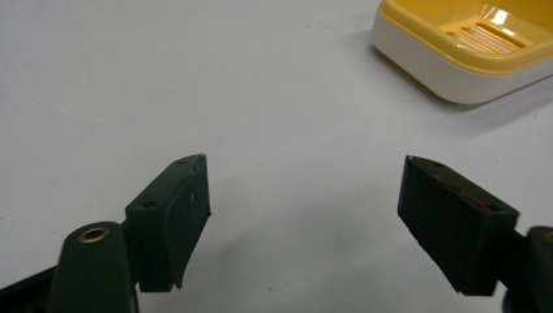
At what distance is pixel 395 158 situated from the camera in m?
0.20

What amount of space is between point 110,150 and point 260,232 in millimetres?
107

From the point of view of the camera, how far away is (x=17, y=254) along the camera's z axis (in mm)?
111

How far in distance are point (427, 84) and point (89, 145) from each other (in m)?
0.26

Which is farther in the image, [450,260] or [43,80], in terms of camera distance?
[43,80]

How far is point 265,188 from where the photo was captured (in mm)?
175

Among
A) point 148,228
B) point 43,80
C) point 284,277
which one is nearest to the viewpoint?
point 148,228

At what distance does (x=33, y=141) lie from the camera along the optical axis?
0.15 meters

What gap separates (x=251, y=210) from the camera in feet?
0.54

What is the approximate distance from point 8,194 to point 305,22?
0.29 metres

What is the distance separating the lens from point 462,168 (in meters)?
0.20

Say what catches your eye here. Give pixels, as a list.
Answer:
- yellow dish (471, 44)

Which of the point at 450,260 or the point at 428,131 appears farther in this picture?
the point at 428,131

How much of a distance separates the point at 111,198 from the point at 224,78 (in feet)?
0.45

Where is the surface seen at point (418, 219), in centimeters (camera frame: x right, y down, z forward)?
(4.7, 2.1, 9.3)

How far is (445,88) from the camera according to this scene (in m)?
0.23

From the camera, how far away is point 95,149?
171 mm

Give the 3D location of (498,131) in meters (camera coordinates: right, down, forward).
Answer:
(0.176, -0.020, 0.223)
